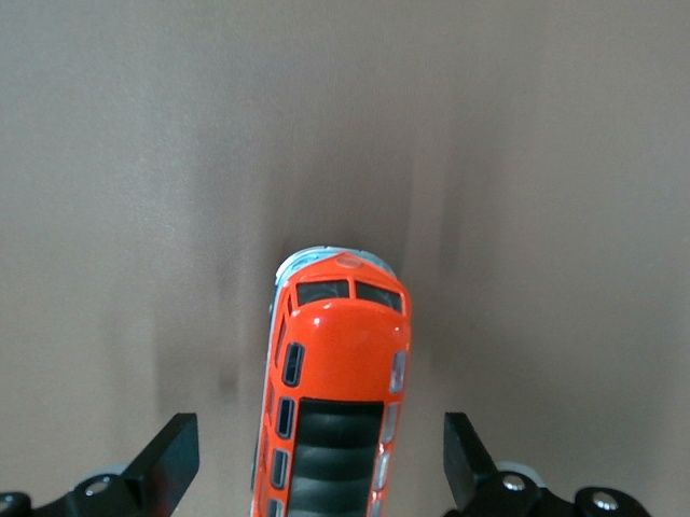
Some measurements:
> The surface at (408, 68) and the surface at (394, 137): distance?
2.8 centimeters.
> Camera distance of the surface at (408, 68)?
16.9 centimeters.
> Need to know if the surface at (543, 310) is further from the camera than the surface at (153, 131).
Yes.
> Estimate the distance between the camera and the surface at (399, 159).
17.5 centimeters.
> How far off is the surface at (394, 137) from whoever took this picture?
17.3 centimeters.
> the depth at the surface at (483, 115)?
17.7 centimeters.
